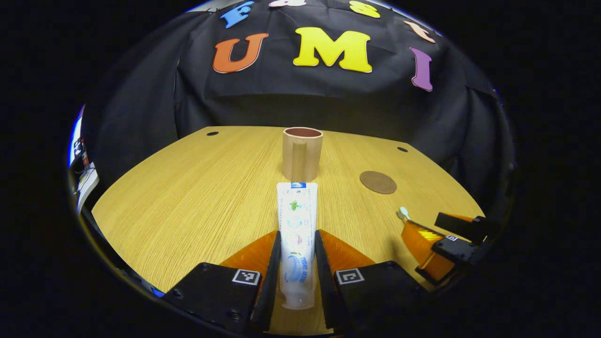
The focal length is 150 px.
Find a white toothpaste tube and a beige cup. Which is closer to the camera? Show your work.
White toothpaste tube: pixel (297, 194), depth ≈ 13.9 cm
Beige cup: pixel (301, 151), depth ≈ 21.4 cm
Depths: 13.9 < 21.4
Closer: white toothpaste tube
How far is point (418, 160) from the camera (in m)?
0.416
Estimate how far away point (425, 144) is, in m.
0.578
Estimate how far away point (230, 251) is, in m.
0.140
